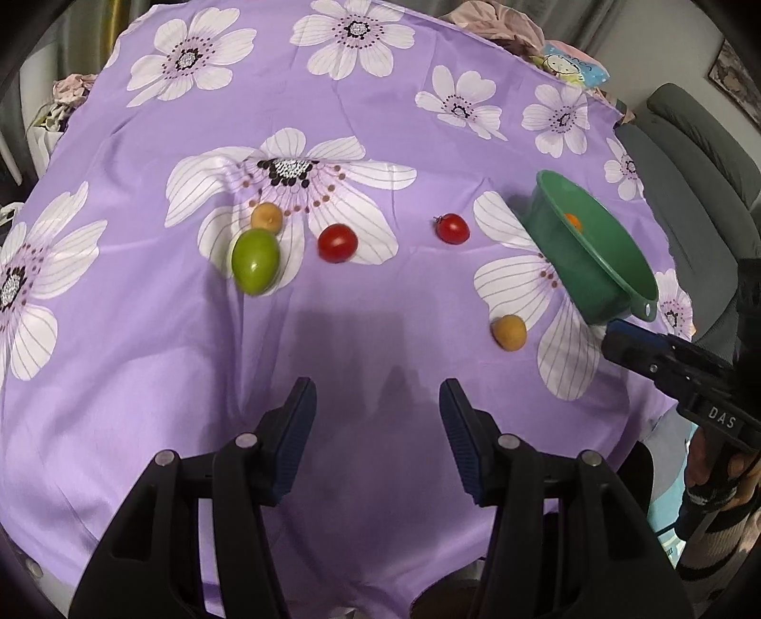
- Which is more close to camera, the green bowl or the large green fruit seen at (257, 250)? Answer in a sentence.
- It looks like the large green fruit is nearer.
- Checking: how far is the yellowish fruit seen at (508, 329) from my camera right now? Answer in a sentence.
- I'd estimate 20.2 cm.
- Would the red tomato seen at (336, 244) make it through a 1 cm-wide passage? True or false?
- False
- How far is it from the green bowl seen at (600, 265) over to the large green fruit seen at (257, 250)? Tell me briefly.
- About 26.5 cm.
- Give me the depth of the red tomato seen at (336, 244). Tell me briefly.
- 20.0 cm from the camera.
